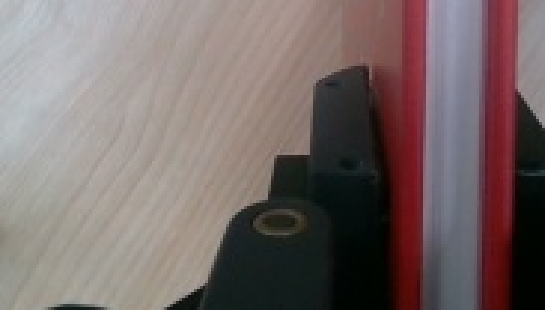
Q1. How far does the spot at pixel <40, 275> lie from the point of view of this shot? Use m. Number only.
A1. 0.309

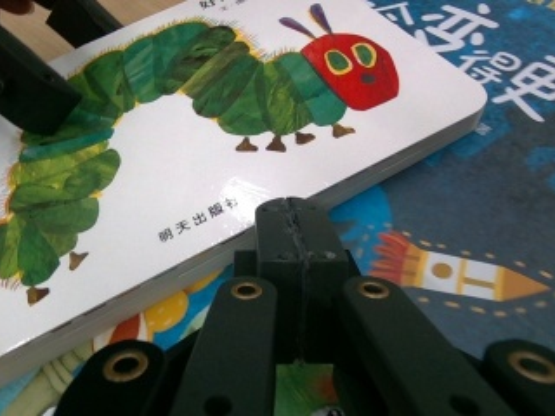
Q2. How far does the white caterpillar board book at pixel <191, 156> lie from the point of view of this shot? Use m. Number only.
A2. 0.109

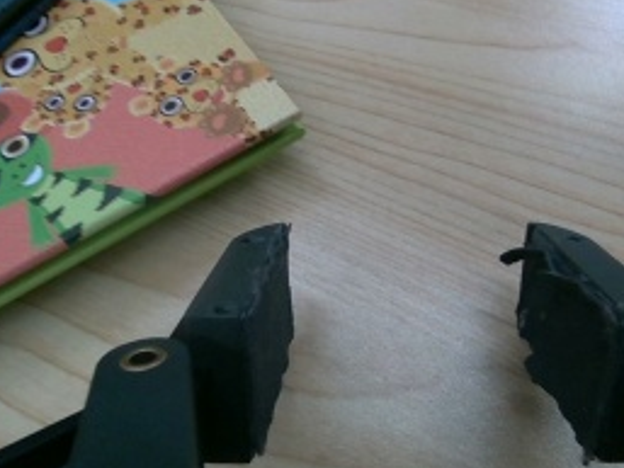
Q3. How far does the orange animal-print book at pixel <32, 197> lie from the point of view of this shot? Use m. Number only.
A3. 0.113

